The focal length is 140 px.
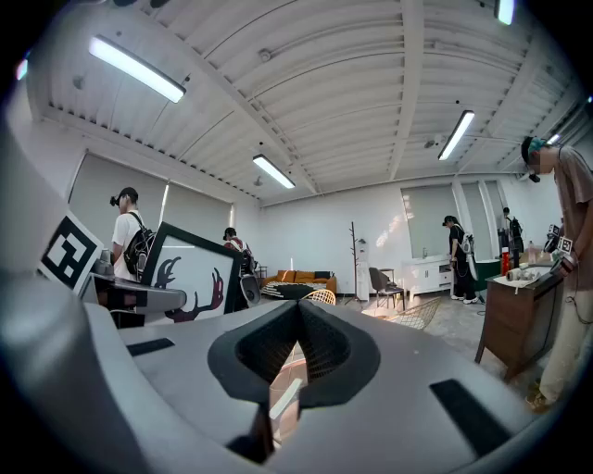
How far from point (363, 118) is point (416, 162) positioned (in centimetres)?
191.0

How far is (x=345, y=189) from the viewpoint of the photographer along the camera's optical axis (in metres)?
3.569

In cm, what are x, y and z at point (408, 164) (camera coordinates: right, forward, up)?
(252.2, 253.3, 151.6)

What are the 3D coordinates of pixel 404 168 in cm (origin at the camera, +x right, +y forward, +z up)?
(256.5, 272.9, 148.4)

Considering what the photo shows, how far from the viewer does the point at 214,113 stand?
1.380 metres

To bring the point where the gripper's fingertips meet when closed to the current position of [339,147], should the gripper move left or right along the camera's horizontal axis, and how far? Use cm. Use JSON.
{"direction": "right", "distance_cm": 75.6}

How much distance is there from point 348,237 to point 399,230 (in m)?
1.224

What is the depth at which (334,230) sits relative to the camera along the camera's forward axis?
3514mm

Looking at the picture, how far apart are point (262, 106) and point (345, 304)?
12.056ft

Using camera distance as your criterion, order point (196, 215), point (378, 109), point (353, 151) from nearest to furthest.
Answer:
point (378, 109), point (353, 151), point (196, 215)

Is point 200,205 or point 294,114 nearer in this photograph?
point 294,114

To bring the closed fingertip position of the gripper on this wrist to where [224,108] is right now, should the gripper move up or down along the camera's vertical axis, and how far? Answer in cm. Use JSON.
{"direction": "up", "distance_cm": 163.9}

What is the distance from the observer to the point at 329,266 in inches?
135.03

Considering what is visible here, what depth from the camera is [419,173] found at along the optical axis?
2621mm

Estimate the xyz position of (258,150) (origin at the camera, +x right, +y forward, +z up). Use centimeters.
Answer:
(-71.4, 226.3, 144.0)

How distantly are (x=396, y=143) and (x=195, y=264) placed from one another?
302.6 centimetres

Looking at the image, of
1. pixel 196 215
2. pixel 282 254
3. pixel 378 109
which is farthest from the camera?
pixel 282 254

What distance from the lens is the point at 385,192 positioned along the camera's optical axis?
10.166ft

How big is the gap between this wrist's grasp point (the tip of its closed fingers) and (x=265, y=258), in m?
4.345

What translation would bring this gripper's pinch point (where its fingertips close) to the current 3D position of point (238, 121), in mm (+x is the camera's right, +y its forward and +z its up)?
(-834, 1497, 1601)

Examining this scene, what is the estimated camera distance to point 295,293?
299.0 centimetres

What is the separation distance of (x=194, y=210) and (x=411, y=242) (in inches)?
197.66

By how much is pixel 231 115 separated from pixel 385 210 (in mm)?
3578

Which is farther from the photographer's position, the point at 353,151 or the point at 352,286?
the point at 352,286

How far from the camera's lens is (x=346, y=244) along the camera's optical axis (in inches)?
131.28

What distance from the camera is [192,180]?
2.513 meters
